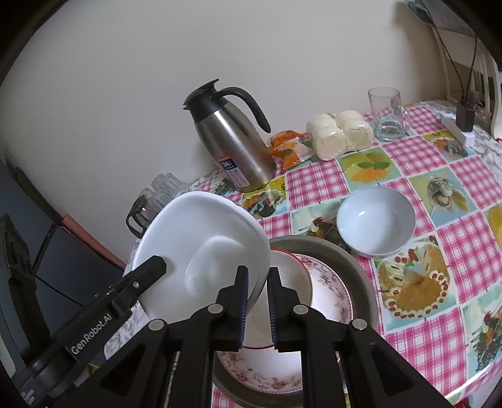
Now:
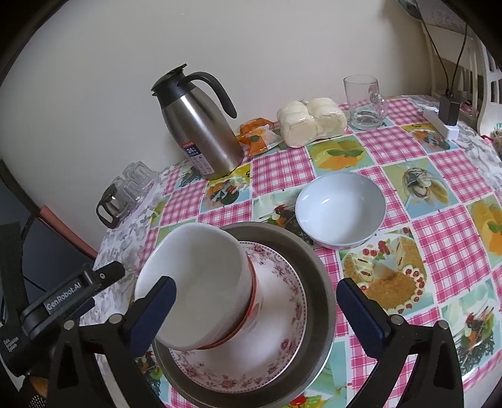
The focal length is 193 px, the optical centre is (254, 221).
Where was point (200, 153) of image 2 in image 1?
[236, 167]
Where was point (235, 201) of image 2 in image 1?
[273, 214]
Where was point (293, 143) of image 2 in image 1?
[324, 156]
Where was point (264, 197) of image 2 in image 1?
[302, 209]
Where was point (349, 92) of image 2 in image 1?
[374, 105]
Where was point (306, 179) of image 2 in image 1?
[340, 192]
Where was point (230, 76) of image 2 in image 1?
[257, 89]
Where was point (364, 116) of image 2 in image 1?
[388, 127]
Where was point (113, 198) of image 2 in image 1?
[143, 209]
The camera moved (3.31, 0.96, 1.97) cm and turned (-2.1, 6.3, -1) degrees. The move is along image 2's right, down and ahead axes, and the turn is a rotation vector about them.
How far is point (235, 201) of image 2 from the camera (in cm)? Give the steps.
Same point in image 1: (273, 214)
Lens distortion: small
Corrected for the turn = (273, 214) rotated by (2.1, -6.3, 1) degrees = (252, 207)
Shift in x = 252 − 235 = 17 px
Pixels from centre = 252 − 254 = -2 px
Depth = (focal length × move right − pixels from centre × move ahead) ÷ shift = (193 × 3.31 − (-2) × 1.97) ÷ 17 = (638.83 − (-3.94)) ÷ 17 = 642.77 ÷ 17 = 37.8 cm
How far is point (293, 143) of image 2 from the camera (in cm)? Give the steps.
Same point in image 1: (324, 156)
Lens distortion: too large to triangulate
Depth ≈ 38.0 cm
